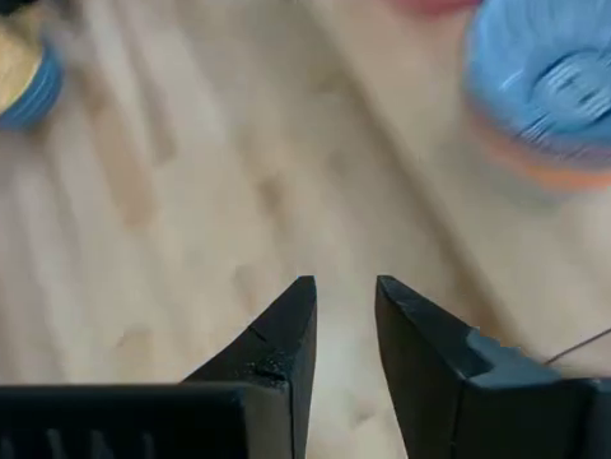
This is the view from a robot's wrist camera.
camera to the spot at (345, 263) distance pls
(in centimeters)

33.9

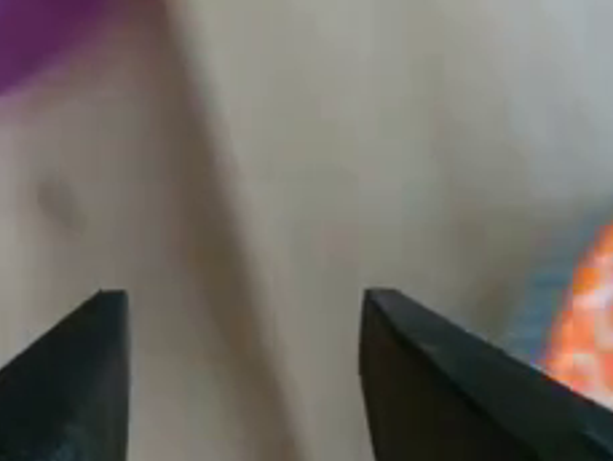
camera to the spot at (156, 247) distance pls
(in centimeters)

26.2

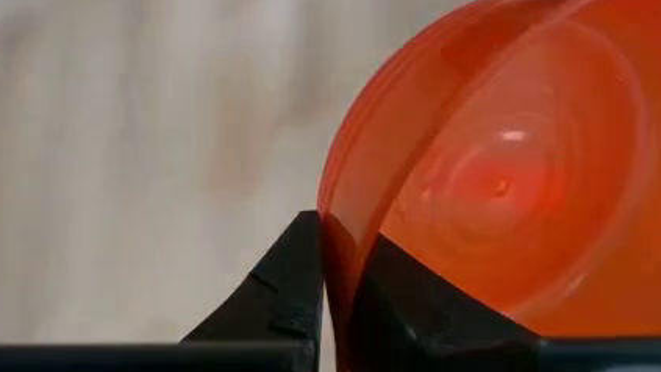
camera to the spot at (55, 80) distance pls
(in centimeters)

34.4

